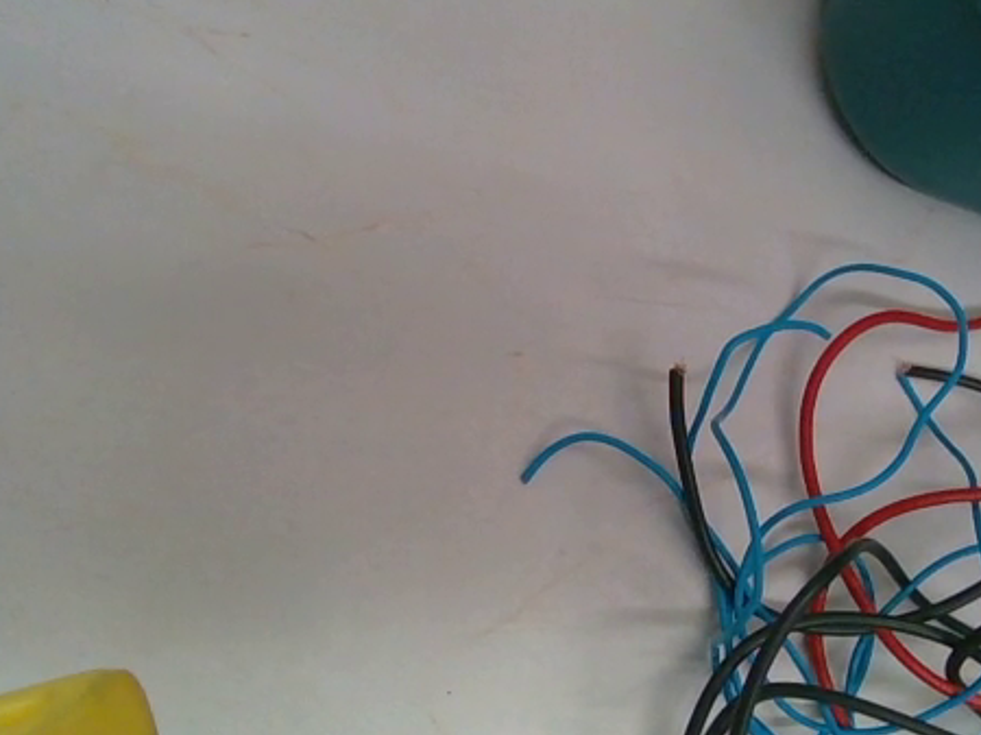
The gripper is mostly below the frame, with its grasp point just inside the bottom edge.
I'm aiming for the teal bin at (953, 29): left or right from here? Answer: Confirmed: right.
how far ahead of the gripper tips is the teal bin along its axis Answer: 13.6 centimeters ahead.
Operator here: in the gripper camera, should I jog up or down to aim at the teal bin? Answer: The answer is up.
